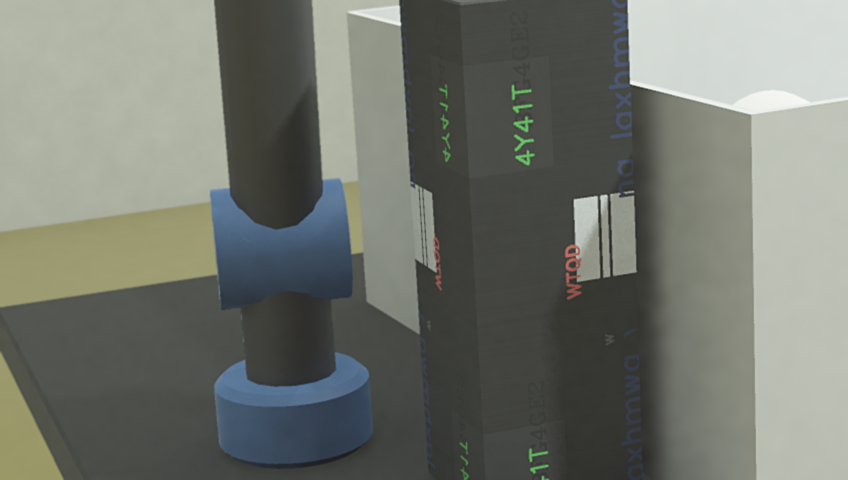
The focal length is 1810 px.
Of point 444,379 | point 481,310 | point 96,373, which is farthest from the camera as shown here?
point 96,373

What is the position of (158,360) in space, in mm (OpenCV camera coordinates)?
(-143, 65, 976)

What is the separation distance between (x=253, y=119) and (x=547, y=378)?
168 millimetres

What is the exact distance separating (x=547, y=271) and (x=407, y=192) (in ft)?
0.886

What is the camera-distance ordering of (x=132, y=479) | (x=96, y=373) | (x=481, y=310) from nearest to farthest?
(x=481, y=310), (x=132, y=479), (x=96, y=373)

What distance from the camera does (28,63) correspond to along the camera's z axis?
418.2 centimetres

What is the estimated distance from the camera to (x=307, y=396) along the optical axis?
803 mm

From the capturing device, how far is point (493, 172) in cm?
69.9

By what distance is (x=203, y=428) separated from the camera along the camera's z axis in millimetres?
869

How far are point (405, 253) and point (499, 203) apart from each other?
294 mm

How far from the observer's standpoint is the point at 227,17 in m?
0.754

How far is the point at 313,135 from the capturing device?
2.576ft

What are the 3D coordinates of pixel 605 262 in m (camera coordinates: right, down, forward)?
(0.073, 0.009, 0.725)

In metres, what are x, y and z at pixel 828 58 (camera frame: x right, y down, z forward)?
(0.258, -0.116, 1.155)

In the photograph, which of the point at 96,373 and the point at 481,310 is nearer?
the point at 481,310

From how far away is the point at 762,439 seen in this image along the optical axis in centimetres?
69.6

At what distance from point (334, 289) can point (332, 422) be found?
59 mm

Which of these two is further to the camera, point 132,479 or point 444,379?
point 132,479

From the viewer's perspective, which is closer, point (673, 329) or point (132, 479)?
point (673, 329)

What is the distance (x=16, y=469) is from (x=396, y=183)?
74.35 inches

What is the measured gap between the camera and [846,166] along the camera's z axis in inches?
26.99

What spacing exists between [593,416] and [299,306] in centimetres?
14.8

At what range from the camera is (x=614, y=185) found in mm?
719
